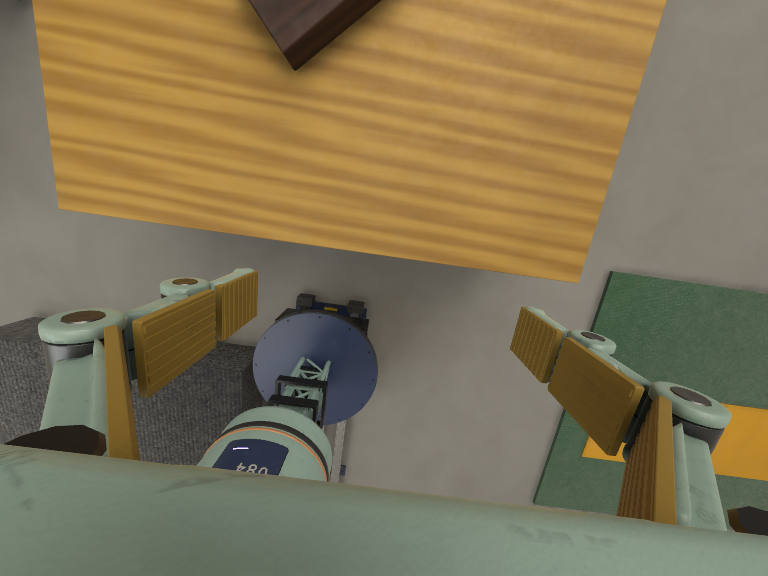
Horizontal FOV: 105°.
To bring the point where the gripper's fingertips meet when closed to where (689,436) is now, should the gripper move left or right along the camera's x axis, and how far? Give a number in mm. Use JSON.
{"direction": "right", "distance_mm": 100}

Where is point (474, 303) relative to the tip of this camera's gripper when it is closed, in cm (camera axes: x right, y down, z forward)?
(41.2, 5.6, 114.0)

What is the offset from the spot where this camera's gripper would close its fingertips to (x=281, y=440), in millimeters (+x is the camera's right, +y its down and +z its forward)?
(-221, 310, 425)

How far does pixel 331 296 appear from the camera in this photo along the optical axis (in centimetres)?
134.1

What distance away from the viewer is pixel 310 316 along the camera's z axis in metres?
1.09

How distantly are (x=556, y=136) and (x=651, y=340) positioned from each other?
123.2 cm

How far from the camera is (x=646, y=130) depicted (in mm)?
1156

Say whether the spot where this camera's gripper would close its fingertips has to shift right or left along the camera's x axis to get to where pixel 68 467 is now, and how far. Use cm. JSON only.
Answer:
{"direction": "left", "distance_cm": 3.2}

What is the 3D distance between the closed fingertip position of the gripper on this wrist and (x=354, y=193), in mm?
555

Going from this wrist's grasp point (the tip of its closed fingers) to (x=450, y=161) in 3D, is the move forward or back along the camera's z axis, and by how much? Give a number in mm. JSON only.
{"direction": "forward", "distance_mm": 475}

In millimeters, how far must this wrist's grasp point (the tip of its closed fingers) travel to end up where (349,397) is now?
1070

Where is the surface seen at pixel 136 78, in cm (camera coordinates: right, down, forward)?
(-54.4, -46.0, 64.3)

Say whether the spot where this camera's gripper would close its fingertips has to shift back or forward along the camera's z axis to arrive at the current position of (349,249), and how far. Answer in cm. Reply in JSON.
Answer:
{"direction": "forward", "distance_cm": 52.8}

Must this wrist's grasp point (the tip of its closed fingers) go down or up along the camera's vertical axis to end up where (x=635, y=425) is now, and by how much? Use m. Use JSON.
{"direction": "down", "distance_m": 0.039}

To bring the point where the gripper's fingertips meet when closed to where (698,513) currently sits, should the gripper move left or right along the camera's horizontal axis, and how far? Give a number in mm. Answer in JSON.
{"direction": "right", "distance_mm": 72}

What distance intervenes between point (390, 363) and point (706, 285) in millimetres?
1435

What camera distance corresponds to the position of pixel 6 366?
47.47 inches

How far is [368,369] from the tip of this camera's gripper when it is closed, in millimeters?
990

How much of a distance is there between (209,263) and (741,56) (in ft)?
7.40

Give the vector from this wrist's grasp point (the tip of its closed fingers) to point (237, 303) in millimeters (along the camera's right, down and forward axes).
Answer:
(-88, -6, -28)
